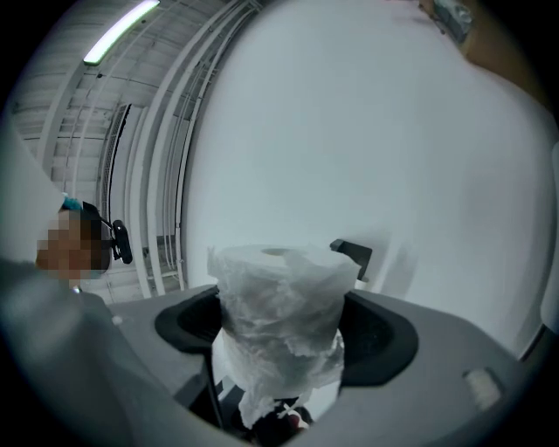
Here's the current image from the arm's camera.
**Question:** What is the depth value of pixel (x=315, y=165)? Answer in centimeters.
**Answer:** 41.3

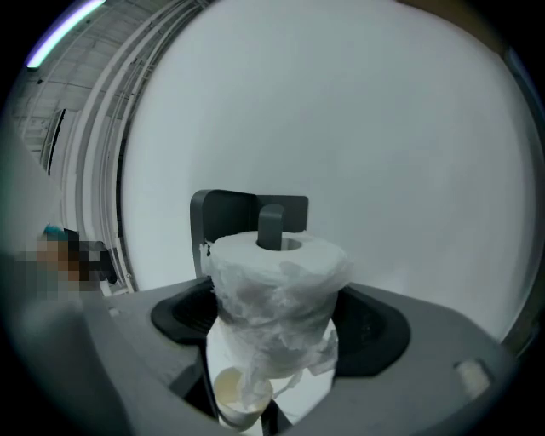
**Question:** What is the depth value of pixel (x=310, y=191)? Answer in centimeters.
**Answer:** 17.5

